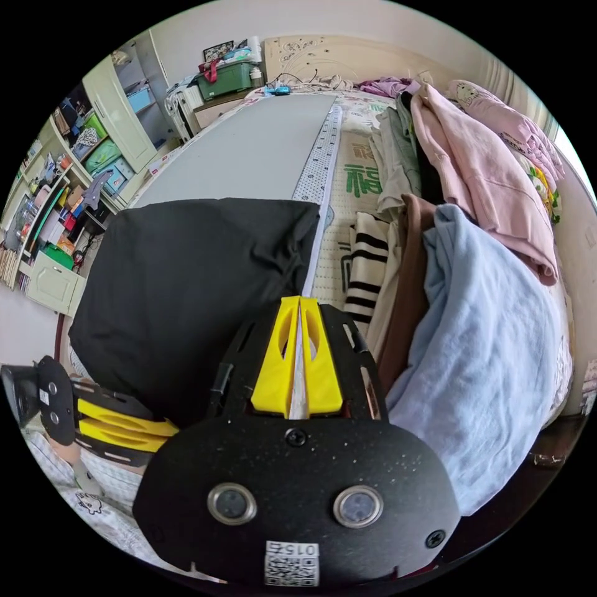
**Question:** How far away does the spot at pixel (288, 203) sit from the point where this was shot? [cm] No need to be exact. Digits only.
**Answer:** 21

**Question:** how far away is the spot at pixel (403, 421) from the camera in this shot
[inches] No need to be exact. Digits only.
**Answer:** 4

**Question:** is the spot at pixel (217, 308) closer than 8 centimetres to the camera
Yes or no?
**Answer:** no

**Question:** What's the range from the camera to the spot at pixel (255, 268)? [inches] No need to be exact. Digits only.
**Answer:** 7

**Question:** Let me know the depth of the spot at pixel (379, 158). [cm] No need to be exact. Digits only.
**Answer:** 27

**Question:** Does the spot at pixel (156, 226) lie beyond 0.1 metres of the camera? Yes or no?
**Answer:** yes

